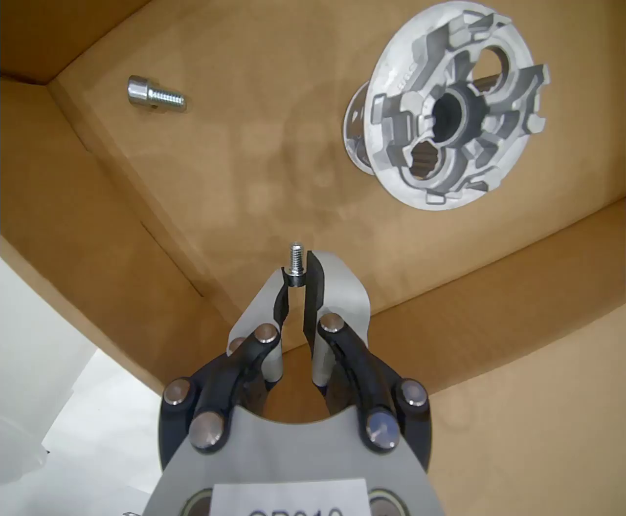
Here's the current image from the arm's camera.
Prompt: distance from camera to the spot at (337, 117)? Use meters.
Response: 0.117 m

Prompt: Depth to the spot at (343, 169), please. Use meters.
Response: 0.130 m

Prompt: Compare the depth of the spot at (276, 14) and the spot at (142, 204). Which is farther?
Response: the spot at (142, 204)

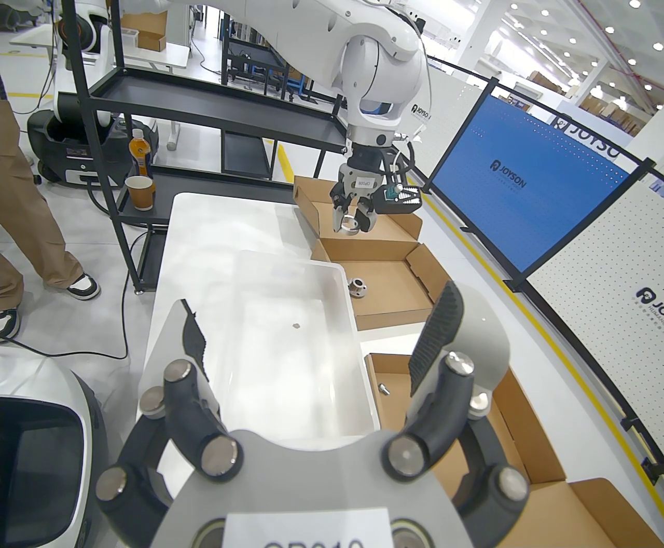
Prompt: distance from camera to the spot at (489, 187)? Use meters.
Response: 2.050 m

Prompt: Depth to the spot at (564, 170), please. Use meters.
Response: 1.553 m

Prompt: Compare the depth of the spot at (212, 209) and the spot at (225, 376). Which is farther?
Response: the spot at (212, 209)

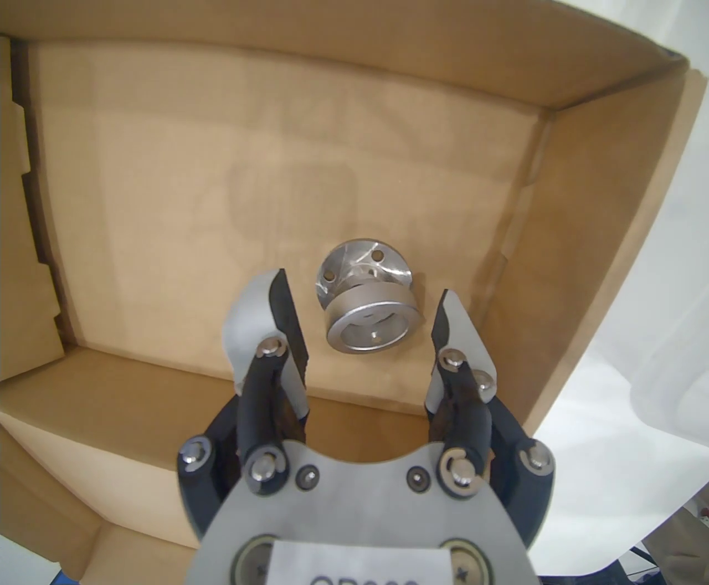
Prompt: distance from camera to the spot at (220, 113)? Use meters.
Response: 0.131 m

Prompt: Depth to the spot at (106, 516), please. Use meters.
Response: 0.230 m

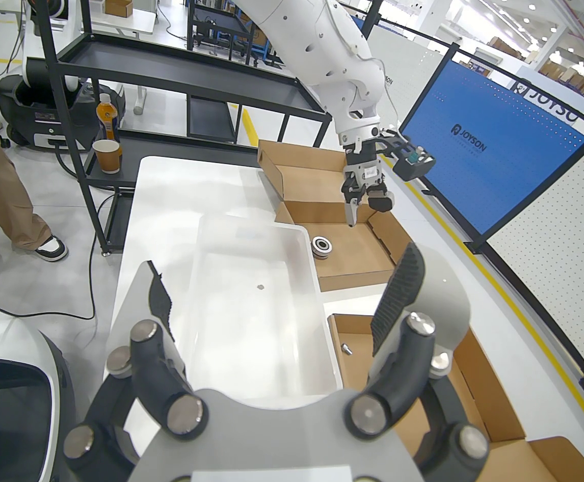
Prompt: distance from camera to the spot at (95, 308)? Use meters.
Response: 0.824 m

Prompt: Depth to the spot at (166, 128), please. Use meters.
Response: 1.517 m

